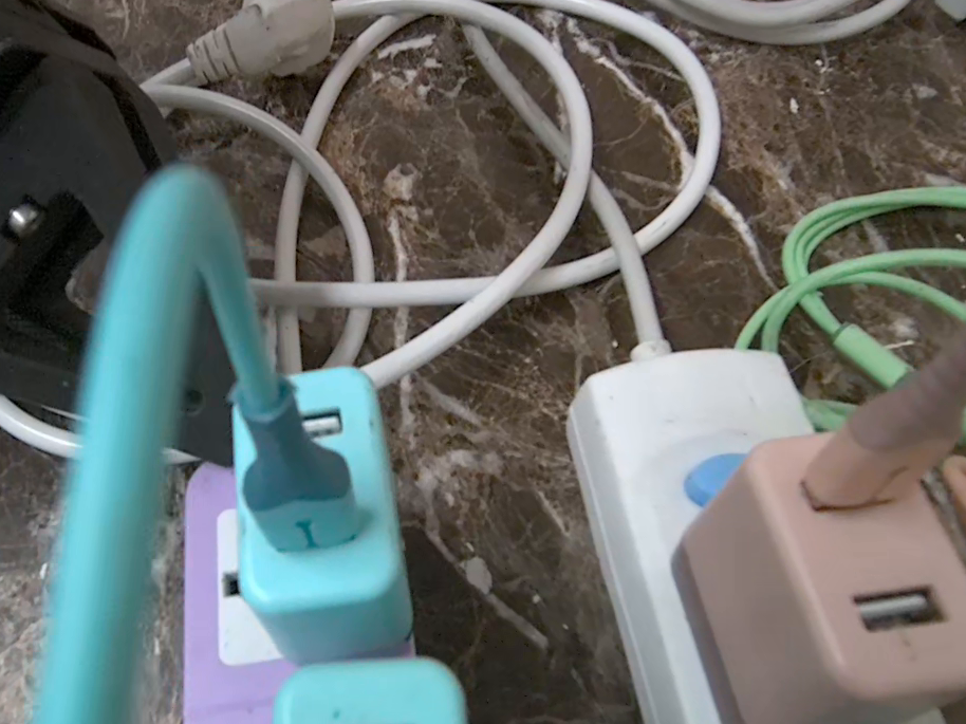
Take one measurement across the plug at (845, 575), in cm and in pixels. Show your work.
Physical size ≈ 4.4 cm
Opposite edges: (699, 635), (947, 535)
Apparent size = √((947 - 699)² + (635 - 535)²) = 267 px
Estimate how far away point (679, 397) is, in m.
0.175
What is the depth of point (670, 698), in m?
0.149
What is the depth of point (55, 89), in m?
0.126
